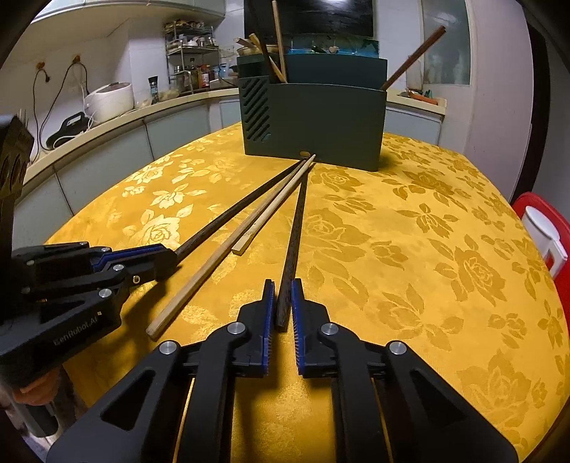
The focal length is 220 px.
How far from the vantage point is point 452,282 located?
4.94 inches

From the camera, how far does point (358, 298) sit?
0.411 ft

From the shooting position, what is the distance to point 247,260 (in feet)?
0.51

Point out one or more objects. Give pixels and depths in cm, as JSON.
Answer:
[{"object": "holder", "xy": [314, 124], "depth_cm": 26.7}, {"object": "kitchen counter", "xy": [110, 127], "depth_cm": 53.0}, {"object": "table", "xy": [445, 285], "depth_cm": 12.5}]

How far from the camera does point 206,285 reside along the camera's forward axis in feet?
0.45

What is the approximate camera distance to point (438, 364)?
8.3 cm

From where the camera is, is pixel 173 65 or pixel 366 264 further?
pixel 173 65

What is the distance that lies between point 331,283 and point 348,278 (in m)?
0.01

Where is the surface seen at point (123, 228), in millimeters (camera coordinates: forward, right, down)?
(192, -172, -6)

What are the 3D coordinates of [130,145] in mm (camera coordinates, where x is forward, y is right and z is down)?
(652, -595, -346)

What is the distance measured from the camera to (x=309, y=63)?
24.5cm

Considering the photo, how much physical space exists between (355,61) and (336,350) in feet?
1.08

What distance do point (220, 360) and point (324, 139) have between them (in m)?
0.28

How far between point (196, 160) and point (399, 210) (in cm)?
31.4

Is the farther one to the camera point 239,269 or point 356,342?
point 239,269

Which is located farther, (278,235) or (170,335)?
(278,235)

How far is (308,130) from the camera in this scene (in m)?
0.28

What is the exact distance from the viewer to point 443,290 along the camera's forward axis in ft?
0.40
